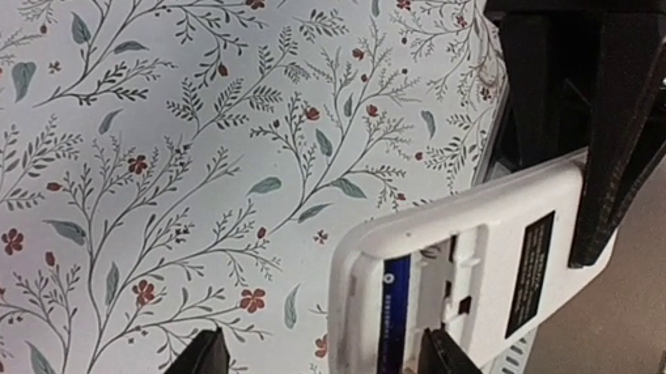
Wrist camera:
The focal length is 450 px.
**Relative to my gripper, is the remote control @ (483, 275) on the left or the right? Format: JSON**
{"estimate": "right"}

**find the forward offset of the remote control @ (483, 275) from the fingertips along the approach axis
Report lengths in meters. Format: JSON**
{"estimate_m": 0.012}

